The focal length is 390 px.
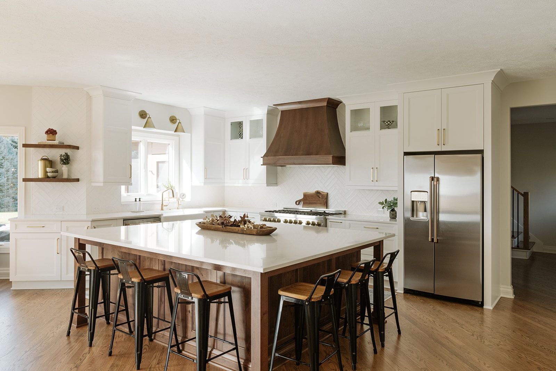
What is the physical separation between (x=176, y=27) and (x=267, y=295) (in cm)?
221

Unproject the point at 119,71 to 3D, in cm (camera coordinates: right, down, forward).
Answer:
(-178, -129, 438)

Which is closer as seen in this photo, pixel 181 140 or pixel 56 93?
pixel 56 93

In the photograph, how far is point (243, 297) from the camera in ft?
9.35

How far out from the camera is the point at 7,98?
5129 mm

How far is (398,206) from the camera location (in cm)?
488

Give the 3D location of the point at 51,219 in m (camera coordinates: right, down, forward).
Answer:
(-2.82, 0.42, 4.85)

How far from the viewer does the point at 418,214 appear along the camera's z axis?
471 centimetres

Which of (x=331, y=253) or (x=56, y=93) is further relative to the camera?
(x=56, y=93)

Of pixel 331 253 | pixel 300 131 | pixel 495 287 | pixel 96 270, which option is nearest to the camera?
pixel 331 253

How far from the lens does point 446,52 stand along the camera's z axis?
144 inches

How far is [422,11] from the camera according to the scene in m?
2.82

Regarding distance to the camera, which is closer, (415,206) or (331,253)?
(331,253)

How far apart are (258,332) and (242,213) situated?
4.27m

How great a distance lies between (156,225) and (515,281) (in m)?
4.93

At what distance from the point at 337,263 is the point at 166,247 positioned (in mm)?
1591

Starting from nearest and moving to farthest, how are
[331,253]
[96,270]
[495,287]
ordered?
[331,253]
[96,270]
[495,287]

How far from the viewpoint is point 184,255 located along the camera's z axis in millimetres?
2570

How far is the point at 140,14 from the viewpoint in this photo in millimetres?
2891

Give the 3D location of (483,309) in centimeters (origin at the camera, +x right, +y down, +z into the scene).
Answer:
(226, 136, 429)

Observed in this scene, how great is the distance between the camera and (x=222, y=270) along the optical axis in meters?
2.49

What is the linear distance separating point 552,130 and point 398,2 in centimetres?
702

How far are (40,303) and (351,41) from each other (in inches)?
169
